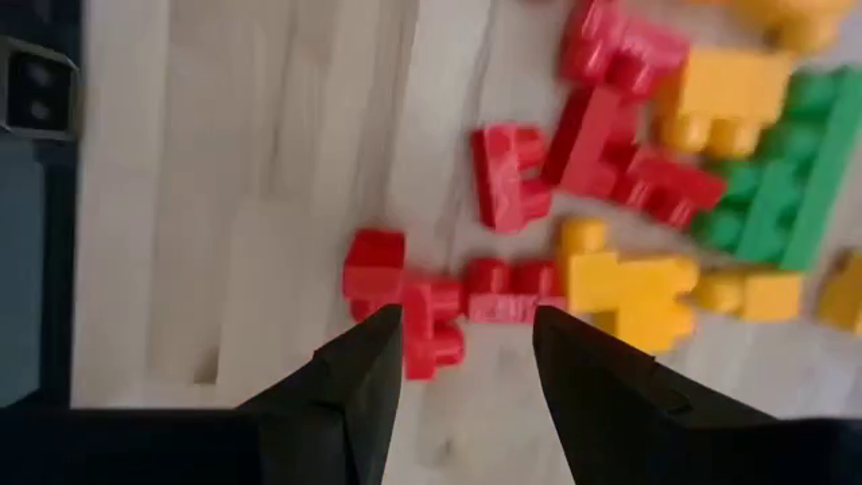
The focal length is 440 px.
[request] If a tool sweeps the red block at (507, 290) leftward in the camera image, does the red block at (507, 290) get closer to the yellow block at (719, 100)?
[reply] No
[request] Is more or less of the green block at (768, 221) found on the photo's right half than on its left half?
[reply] More
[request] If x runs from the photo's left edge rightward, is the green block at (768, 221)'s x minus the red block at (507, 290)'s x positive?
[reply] Yes
